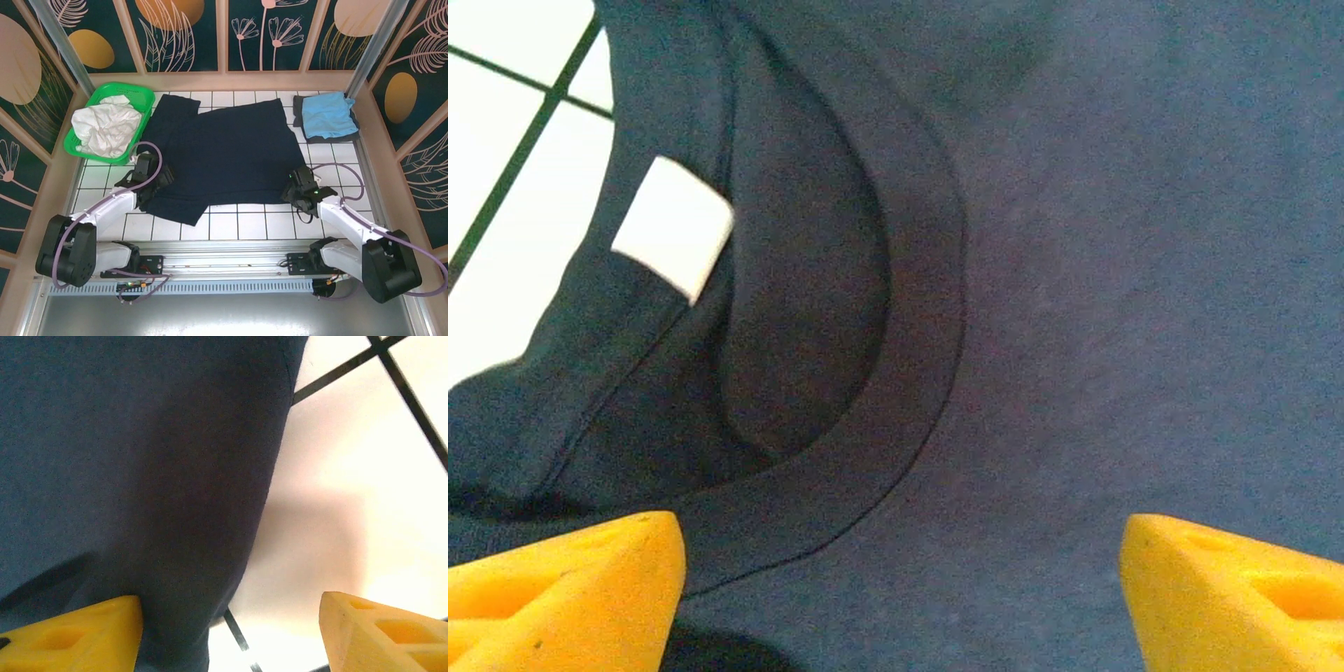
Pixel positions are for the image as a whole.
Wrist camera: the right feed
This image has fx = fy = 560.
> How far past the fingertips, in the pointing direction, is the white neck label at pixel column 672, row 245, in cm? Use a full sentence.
The axial distance from the jaws to the white neck label at pixel column 672, row 245 is 7.0 centimetres.
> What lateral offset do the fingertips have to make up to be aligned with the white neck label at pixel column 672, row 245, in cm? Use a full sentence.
For the fingers to line up with the white neck label at pixel column 672, row 245, the hand should shift 5.9 centimetres left.
